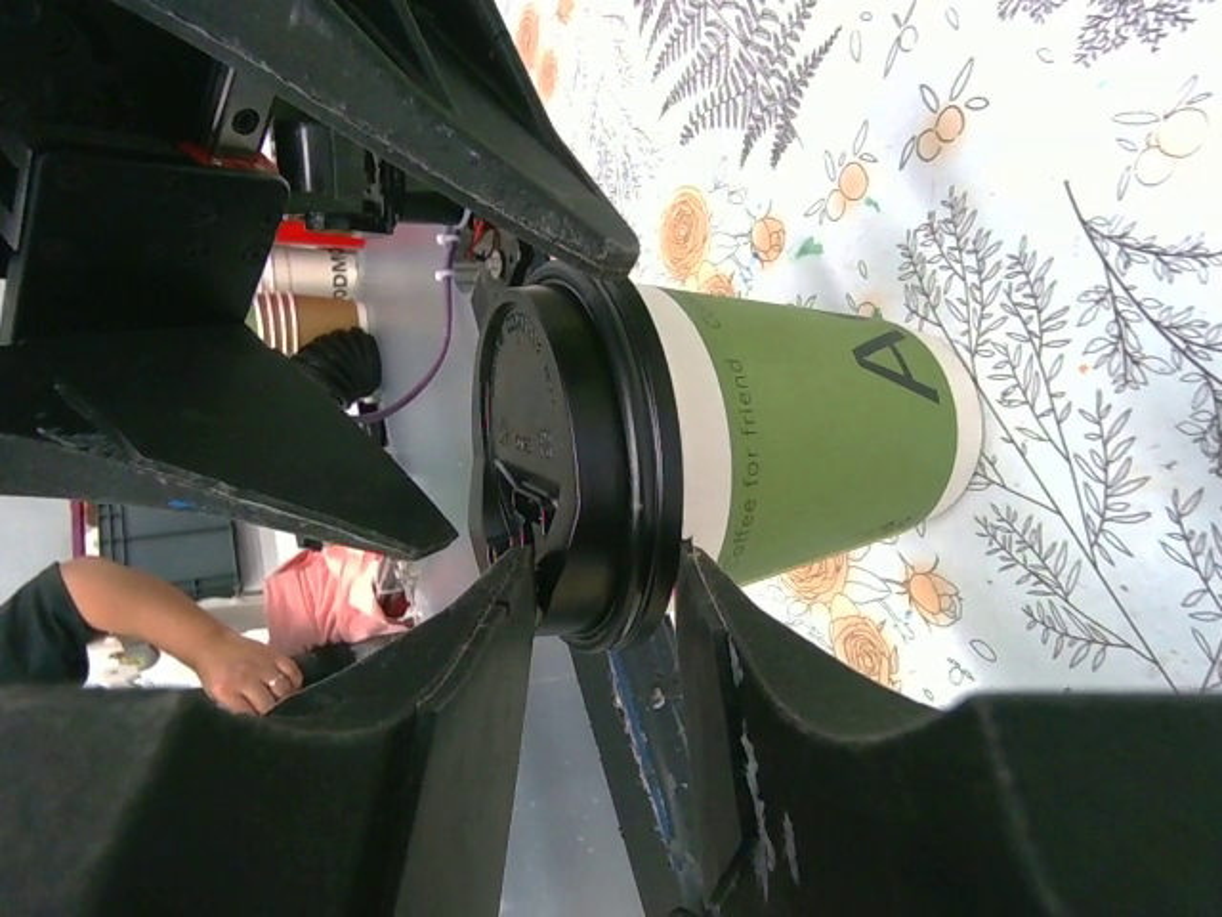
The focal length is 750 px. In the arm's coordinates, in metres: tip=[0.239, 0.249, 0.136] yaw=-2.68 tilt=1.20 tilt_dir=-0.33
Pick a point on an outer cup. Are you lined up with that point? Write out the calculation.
Outer cup: pixel (829, 428)
Going straight down, the gripper lands at: (605, 563)
Gap right in the picture ≈ 0.004 m
Gap up in the picture ≈ 0.025 m
Picture right, in the arm's axes = (cos(yaw), sin(yaw)) = (cos(-2.68), sin(-2.68)) = (-0.895, -0.445)
Picture up, in the arm's axes = (-sin(yaw), cos(yaw)) = (0.445, -0.895)
Move = gap right × picture right + gap up × picture up = 0.004 × (-0.895, -0.445) + 0.025 × (0.445, -0.895) = (0.008, -0.024) m
New position = tip + move = (0.239, 0.249) + (0.008, -0.024) = (0.247, 0.225) m
Distance to move = √(0.008² + (-0.024)²) = 0.025 m
Lined up (within 0.02 m)? 0.025 ≥ 0.02, so no
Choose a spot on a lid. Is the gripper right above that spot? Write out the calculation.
Lid: pixel (579, 463)
Going straight down, the gripper lands at: (605, 563)
Gap right in the picture ≈ 0.005 m (as if seen from straight overhead; perspective puts the point's pixel left of the landing spot)
Gap up in the picture ≈ 0.022 m
Picture right, in the arm's axes = (cos(yaw), sin(yaw)) = (cos(-2.68), sin(-2.68)) = (-0.895, -0.445)
Picture up, in the arm's axes = (-sin(yaw), cos(yaw)) = (0.445, -0.895)
Move = gap right × picture right + gap up × picture up = 0.005 × (-0.895, -0.445) + 0.022 × (0.445, -0.895) = (0.005, -0.022) m
New position = tip + move = (0.239, 0.249) + (0.005, -0.022) = (0.244, 0.227) m
Distance to move = √(0.005² + (-0.022)²) = 0.023 m
Lined up (within 0.02 m)? 0.023 ≥ 0.02, so no
